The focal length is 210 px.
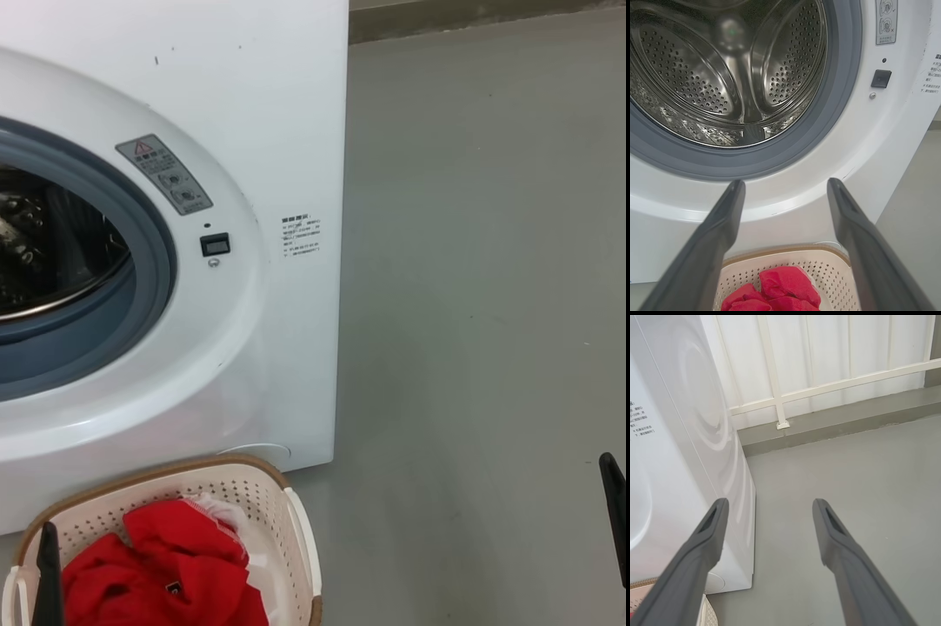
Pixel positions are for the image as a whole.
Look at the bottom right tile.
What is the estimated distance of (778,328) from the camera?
949 millimetres

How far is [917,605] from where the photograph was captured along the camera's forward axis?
17.08 inches

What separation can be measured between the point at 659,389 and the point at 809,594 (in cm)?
50.0

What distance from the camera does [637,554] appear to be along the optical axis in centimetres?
40.6

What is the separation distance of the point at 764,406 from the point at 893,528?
0.77 metres

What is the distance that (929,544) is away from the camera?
21.08 inches

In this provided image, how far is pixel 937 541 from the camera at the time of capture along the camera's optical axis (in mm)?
539

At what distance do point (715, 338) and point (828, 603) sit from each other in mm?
1073

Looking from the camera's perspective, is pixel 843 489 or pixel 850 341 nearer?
pixel 843 489

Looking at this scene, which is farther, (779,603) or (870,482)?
(870,482)

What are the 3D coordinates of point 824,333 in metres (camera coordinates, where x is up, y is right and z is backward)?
(0.627, 0.177, -0.981)

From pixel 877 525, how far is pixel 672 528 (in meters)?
0.52

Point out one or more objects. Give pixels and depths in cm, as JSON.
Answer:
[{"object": "white railing", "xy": [834, 385], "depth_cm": 107.8}]

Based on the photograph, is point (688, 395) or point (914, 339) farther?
point (914, 339)

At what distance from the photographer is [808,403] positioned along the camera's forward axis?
1.20 meters

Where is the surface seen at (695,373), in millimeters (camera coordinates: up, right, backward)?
(199, -183, -413)

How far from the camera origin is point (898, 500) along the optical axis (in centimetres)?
67.3

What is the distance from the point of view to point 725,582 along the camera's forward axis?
0.49 meters
